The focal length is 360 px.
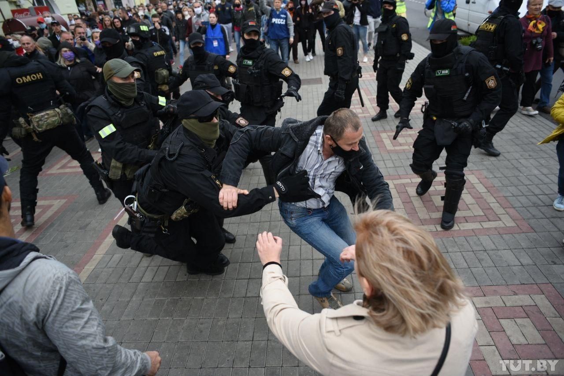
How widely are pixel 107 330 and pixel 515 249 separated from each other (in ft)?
13.7

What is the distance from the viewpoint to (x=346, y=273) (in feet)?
9.39

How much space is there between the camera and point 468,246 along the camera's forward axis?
3.86m

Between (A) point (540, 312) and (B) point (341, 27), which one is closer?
(A) point (540, 312)

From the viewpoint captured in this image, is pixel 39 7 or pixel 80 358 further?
pixel 39 7

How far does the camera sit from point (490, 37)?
17.2 ft

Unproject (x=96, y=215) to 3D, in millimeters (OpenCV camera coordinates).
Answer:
(-2769, 408, 5324)

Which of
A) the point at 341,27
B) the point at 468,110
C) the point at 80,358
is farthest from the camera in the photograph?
the point at 341,27

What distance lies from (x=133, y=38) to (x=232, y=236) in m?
4.34

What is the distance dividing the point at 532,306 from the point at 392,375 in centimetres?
260

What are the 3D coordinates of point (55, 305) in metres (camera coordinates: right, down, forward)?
(-0.88, 0.46, 1.39)

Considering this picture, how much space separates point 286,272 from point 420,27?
52.6 ft

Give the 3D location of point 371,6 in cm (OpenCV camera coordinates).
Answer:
(286, -579, 1137)

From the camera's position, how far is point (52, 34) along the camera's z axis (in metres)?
9.19

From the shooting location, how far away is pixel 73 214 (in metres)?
5.40

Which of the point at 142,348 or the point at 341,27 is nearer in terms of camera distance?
the point at 142,348

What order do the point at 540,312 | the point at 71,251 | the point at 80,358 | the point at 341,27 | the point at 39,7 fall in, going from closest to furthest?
1. the point at 80,358
2. the point at 540,312
3. the point at 71,251
4. the point at 341,27
5. the point at 39,7

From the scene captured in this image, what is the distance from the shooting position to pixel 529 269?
3.48 meters

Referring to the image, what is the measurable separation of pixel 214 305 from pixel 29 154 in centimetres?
365

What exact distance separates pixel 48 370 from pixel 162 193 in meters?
1.64

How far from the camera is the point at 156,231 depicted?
3307 millimetres

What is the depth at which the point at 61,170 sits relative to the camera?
6.97 metres

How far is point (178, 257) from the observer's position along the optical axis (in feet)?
11.5
